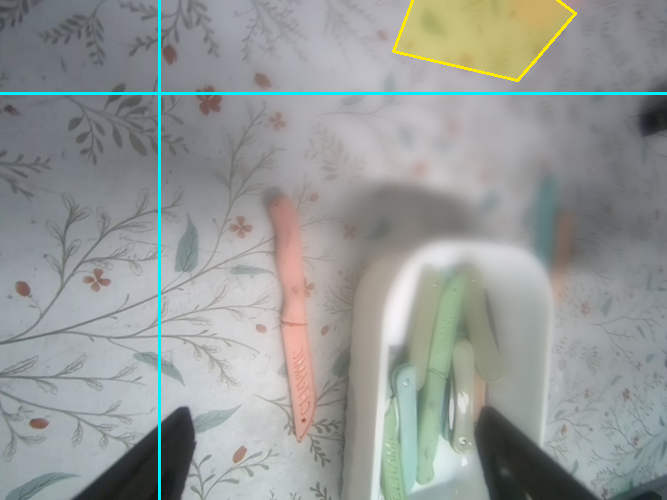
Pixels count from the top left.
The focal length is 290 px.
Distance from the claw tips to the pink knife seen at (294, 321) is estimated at 118 millimeters.
